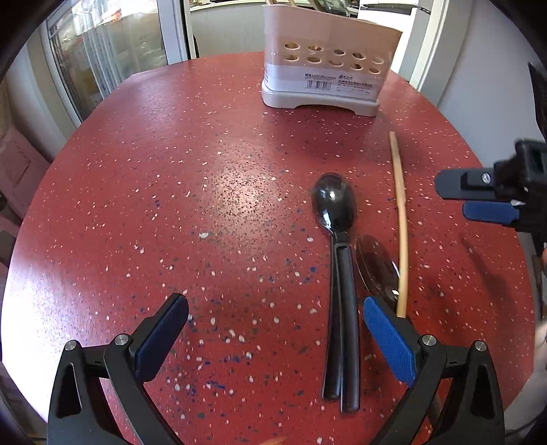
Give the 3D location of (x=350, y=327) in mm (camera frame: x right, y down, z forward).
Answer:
(42, 52, 106)

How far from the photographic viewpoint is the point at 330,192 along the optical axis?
0.14 metres

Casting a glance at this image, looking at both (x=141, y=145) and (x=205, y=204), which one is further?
(x=141, y=145)

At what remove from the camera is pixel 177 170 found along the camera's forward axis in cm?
17.0

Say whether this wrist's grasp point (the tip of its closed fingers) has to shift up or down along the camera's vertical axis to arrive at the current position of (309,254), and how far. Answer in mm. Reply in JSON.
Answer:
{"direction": "up", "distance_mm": 22}

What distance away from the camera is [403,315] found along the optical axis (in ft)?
0.35

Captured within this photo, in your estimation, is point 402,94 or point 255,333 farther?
point 402,94

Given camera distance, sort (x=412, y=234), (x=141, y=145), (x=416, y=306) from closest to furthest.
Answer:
(x=416, y=306), (x=412, y=234), (x=141, y=145)

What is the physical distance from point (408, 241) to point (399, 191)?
48 millimetres

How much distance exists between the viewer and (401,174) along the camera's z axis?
0.565 feet

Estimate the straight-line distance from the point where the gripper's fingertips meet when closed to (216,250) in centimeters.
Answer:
4.6

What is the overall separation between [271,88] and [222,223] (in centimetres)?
17.6

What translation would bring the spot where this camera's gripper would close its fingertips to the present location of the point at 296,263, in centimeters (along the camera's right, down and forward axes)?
(1.3, -1.7, 0.3)

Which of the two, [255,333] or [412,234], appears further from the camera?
[412,234]

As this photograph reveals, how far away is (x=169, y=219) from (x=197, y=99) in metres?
0.20

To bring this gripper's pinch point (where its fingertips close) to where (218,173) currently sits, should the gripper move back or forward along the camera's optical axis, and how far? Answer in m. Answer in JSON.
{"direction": "forward", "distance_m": 0.037}

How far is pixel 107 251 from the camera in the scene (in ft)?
0.43

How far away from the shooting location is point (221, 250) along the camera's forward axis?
13.6 centimetres

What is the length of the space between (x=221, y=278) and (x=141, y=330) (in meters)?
0.06

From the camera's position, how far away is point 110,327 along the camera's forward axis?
0.344 ft

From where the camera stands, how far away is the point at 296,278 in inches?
5.05

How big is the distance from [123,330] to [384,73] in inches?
13.81

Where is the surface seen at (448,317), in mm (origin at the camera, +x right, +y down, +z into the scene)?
(133, 64, 112)

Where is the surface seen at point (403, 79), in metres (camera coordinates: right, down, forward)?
(0.327, -0.397, 0.356)

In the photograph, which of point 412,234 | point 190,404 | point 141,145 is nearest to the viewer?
point 190,404

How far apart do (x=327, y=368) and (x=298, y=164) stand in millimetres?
155

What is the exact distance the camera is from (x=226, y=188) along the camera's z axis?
0.16 metres
